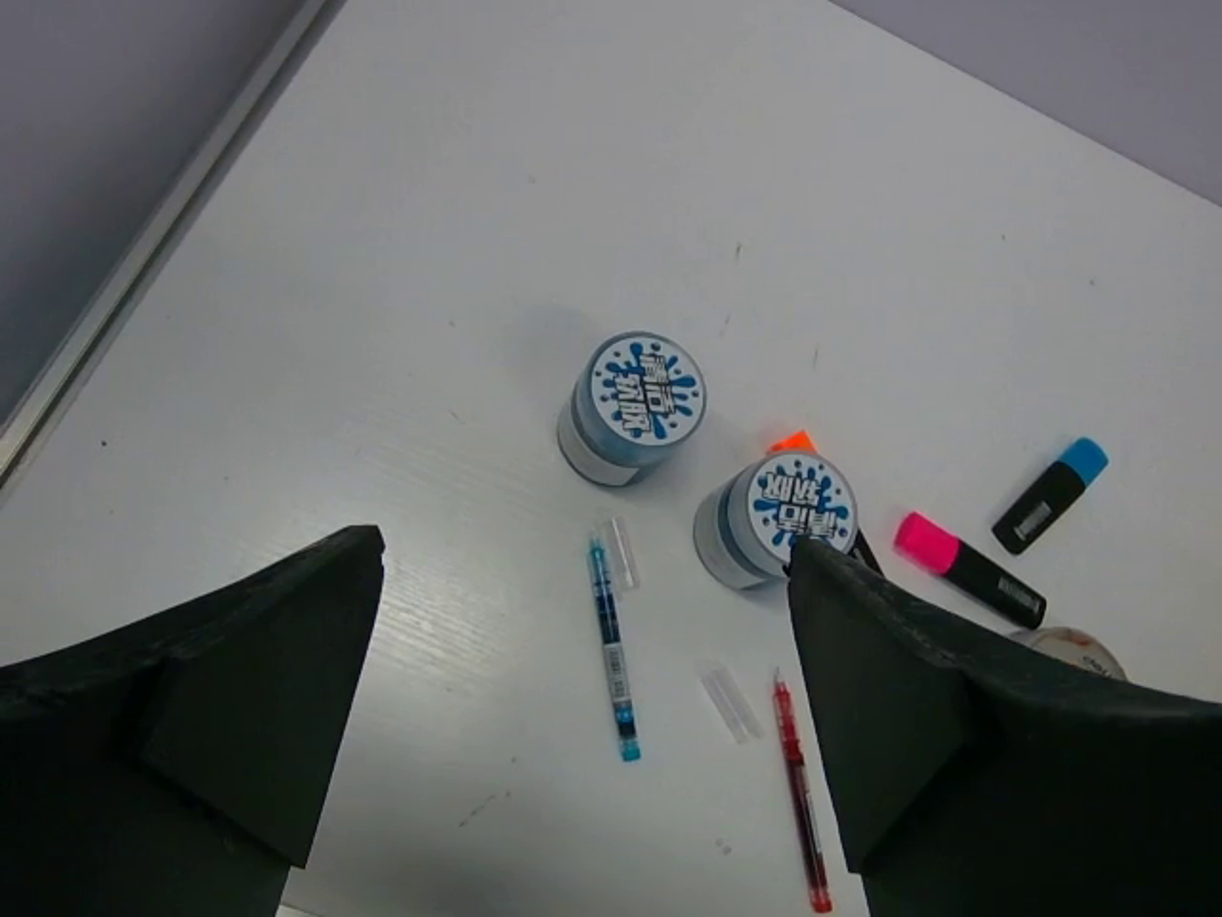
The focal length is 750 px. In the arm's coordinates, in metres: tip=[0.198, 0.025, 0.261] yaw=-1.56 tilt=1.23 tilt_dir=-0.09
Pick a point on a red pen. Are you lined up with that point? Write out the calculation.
Red pen: at (795, 763)
Spot straight below the gripper: (469, 656)
Error right in the image: about 0.176 m
Error up in the image: about -0.051 m
Image right, in the arm's axes = (cos(yaw), sin(yaw)) = (cos(-1.56), sin(-1.56)) = (0.011, -1.000)
Image up, in the arm's axes = (-sin(yaw), cos(yaw)) = (1.000, 0.011)
Move = error right * image right + error up * image up = 0.176 * (0.011, -1.000) + (-0.051) * (1.000, 0.011) = (-0.049, -0.177) m
New position = tip + move = (0.198, 0.025) + (-0.049, -0.177) = (0.149, -0.152) m
Length of the move = sqrt((-0.049)^2 + (-0.177)^2) = 0.184 m
Lined up (within 0.02 m)? 0.184 >= 0.02, so no
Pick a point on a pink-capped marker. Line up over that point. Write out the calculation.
Pink-capped marker: at (923, 543)
Spot straight below the gripper: (469, 656)
Error right in the image: about 0.263 m
Error up in the image: about 0.072 m
Image right, in the arm's axes = (cos(yaw), sin(yaw)) = (cos(-1.56), sin(-1.56)) = (0.011, -1.000)
Image up, in the arm's axes = (-sin(yaw), cos(yaw)) = (1.000, 0.011)
Move = error right * image right + error up * image up = 0.263 * (0.011, -1.000) + 0.072 * (1.000, 0.011) = (0.075, -0.262) m
New position = tip + move = (0.198, 0.025) + (0.075, -0.262) = (0.273, -0.237) m
Length of the move = sqrt(0.075^2 + (-0.262)^2) = 0.273 m
Lined up before the move (within 0.02 m)? 0.273 >= 0.02, so no
